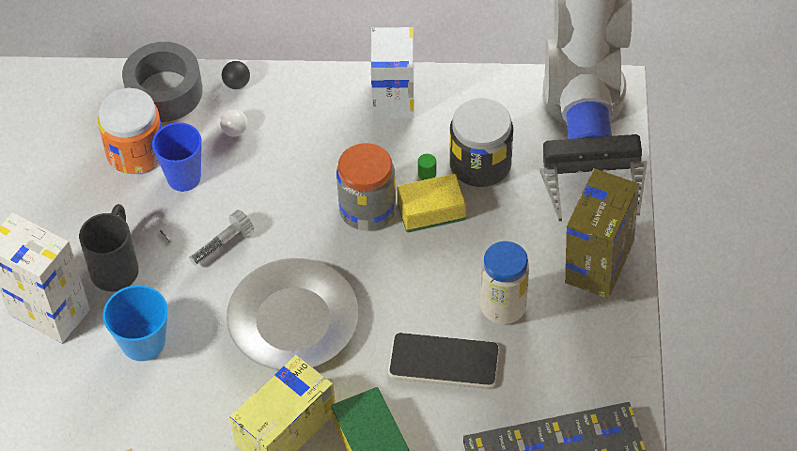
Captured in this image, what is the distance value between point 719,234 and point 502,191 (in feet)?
2.713

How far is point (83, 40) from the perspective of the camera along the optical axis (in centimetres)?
356.4

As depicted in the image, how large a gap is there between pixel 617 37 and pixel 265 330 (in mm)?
627

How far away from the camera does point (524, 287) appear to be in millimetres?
2398

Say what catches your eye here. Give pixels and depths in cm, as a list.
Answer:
- mug (109, 250): 252.9 cm
- jar (129, 130): 252.6 cm

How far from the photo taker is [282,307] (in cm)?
247.4

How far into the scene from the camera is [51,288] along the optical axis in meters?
2.354

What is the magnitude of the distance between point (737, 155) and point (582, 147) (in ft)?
3.267

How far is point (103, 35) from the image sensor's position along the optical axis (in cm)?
357.2

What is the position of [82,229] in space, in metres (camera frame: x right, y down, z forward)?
(-0.427, 0.006, 2.445)

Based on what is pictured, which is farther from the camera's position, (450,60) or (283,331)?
(450,60)

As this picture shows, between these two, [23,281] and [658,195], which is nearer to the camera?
[23,281]

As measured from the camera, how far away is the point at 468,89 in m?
2.684

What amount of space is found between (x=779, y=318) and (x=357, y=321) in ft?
3.345

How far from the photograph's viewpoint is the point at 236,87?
2673 mm

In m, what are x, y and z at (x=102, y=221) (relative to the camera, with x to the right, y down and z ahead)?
(-0.403, -0.006, 2.469)

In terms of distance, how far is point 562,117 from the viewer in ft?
8.637

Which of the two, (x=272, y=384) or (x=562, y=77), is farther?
(x=562, y=77)
